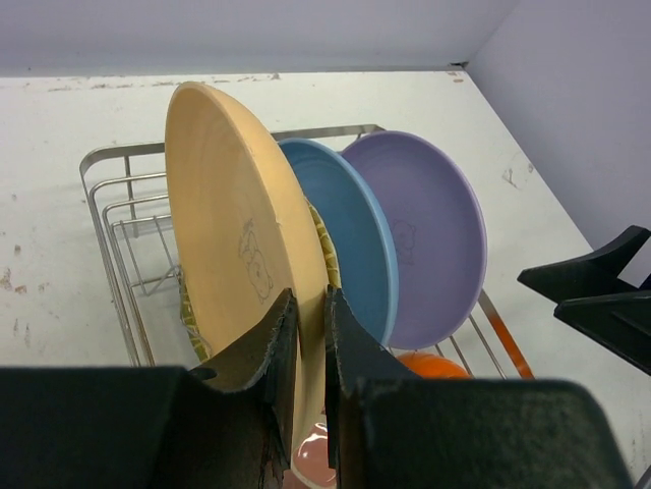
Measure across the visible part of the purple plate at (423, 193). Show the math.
Real size ≈ 17.2 cm
Edges: (399, 133), (449, 334)
Apparent size = √((449 − 399)² + (334 − 133)²) = 207 px
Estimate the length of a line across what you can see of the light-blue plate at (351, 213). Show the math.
Real size ≈ 13.4 cm
Edges: (315, 142), (394, 323)
Apparent size = √((394 − 315)² + (323 − 142)²) = 197 px
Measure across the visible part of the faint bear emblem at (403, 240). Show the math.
Real size ≈ 4.0 cm
Edges: (403, 220), (403, 263)
Apparent size = 263 − 220 = 43 px
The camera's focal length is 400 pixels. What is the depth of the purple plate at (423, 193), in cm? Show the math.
Depth = focal length × real size ÷ apparent size = 400 × 17.2 ÷ 207 = 33.2 cm
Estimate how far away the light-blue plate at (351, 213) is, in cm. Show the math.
Depth = focal length × real size ÷ apparent size = 400 × 13.4 ÷ 197 = 27.2 cm
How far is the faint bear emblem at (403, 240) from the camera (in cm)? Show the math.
Depth = focal length × real size ÷ apparent size = 400 × 4.0 ÷ 43 = 37.2 cm
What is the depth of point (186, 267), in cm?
26.7
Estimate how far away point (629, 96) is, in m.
0.642
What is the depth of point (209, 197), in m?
0.230
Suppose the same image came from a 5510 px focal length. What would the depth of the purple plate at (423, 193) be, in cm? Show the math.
Depth = focal length × real size ÷ apparent size = 5510 × 17.2 ÷ 207 = 457.8 cm
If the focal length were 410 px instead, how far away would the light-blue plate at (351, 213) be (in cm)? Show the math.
Depth = focal length × real size ÷ apparent size = 410 × 13.4 ÷ 197 = 27.9 cm
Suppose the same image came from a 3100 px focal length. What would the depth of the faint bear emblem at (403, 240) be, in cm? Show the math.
Depth = focal length × real size ÷ apparent size = 3100 × 4.0 ÷ 43 = 288.4 cm
